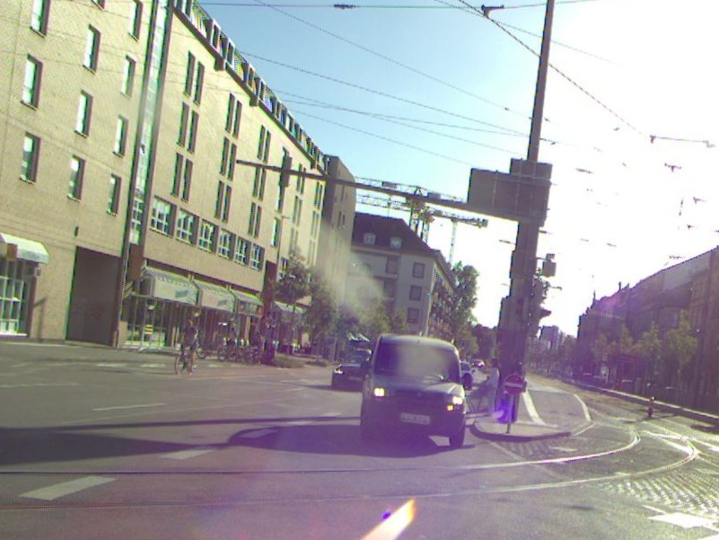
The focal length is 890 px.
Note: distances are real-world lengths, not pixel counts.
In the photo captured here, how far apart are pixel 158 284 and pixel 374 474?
4203 centimetres

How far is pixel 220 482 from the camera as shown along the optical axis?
9.00 meters

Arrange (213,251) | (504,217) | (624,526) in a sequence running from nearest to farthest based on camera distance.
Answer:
(624,526) → (504,217) → (213,251)

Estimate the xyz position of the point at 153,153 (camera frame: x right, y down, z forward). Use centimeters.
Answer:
(-1047, -575, 5061)

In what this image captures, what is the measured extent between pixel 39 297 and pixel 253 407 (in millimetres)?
23344

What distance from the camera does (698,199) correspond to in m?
19.2

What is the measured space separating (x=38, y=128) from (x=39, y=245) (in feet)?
14.8

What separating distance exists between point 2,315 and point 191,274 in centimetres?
2056

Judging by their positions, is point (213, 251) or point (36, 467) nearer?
point (36, 467)

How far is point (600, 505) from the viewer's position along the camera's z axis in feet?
32.0

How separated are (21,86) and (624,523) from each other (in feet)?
111

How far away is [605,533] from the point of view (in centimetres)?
808

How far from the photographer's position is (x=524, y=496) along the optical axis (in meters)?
10.0

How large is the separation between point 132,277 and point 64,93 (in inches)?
481

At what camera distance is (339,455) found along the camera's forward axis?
1200 cm

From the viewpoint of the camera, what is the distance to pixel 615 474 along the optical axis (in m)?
13.2

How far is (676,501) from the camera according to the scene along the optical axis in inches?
425

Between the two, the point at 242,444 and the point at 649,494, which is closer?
the point at 649,494

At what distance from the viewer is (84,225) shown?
143ft

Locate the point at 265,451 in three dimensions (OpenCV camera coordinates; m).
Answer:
(-1.19, 2.29, 11.82)

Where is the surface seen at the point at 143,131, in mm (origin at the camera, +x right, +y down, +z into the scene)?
(-10645, -6608, 49258)

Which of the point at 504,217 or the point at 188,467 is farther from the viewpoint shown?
the point at 504,217

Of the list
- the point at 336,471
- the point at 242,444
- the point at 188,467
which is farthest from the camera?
the point at 242,444
